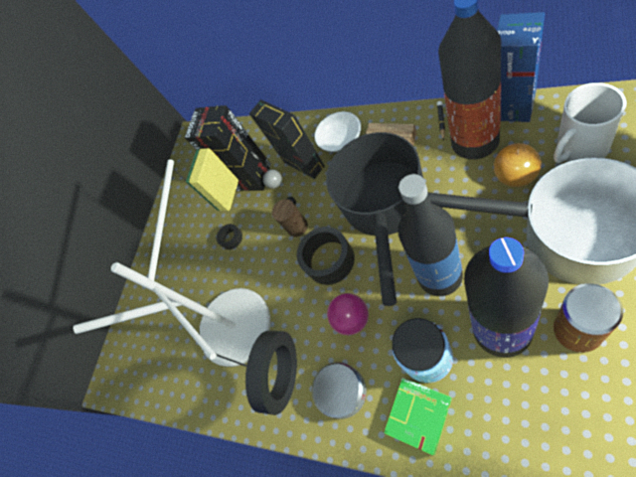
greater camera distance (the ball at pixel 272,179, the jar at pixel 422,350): The ball
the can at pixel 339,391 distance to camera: 71 cm
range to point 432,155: 87 cm
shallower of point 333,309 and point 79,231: Point 333,309
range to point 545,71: 193 cm
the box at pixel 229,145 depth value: 85 cm
